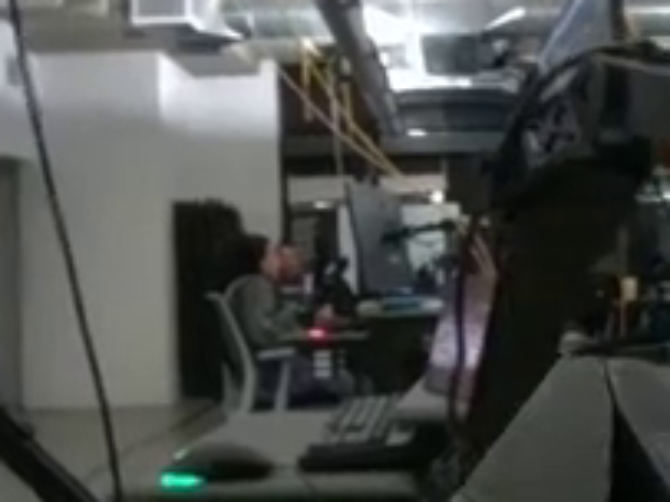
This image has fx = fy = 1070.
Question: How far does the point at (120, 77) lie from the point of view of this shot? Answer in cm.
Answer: It's roughly 560.8 centimeters from the lens.

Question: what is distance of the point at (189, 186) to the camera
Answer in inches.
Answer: Its depth is about 218.1 inches.

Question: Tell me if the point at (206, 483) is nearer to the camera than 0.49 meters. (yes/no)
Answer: No.

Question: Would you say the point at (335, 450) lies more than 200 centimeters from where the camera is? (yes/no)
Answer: No.

